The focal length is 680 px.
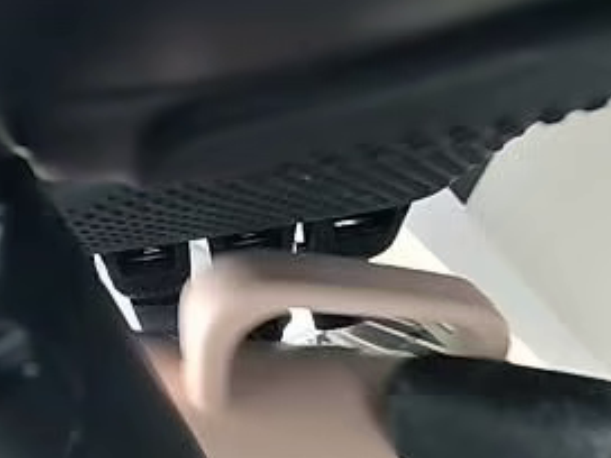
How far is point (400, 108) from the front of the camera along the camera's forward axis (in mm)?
73

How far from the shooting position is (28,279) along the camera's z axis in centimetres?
6.0

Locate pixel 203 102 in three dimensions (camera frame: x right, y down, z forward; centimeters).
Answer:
(-1.0, -1.2, 6.6)

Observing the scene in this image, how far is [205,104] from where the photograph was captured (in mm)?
66

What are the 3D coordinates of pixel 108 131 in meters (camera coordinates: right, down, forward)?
(-0.019, -0.009, 0.065)

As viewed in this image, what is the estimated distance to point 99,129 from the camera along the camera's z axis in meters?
0.064

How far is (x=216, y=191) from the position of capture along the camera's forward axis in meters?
0.084

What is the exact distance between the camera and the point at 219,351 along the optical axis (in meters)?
0.106

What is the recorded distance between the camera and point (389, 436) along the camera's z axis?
0.363ft

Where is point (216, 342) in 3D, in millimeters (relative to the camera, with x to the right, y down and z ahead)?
(-14, 18, 105)

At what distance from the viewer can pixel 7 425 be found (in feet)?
0.190

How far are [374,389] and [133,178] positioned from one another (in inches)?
2.30

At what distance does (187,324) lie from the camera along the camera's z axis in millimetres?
107

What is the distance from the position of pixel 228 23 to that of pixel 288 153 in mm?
17
